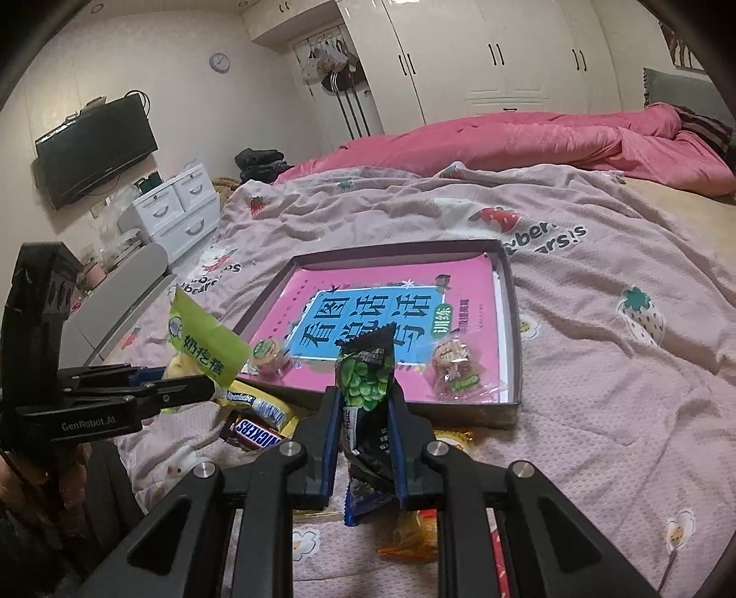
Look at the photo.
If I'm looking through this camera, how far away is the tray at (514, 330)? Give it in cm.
Close to 21.0 cm.
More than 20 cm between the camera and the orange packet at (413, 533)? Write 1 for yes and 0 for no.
0
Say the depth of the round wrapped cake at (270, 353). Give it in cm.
It's roughly 27.2 cm from the lens.
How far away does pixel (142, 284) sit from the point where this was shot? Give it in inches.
About 40.1 in.
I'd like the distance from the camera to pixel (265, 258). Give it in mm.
The depth is 497 mm.
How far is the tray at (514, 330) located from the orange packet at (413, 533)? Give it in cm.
17.0 cm
